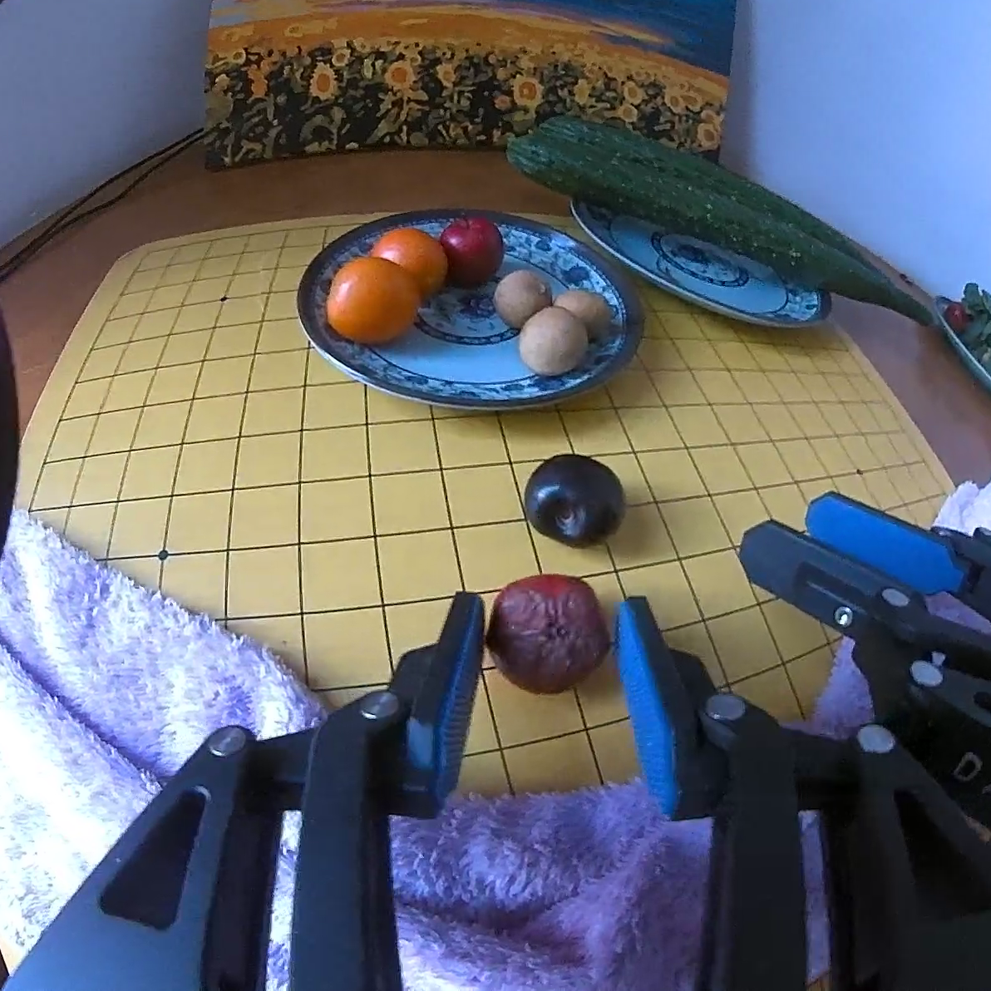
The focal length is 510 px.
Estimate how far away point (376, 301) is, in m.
0.169
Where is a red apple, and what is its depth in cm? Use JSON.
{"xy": [472, 242], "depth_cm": 20.2}
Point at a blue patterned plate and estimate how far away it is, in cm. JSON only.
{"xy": [458, 358], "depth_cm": 19.2}
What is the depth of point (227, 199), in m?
0.263
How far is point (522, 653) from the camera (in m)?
0.111
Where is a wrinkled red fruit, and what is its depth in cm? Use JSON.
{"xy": [546, 624], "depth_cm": 11.2}
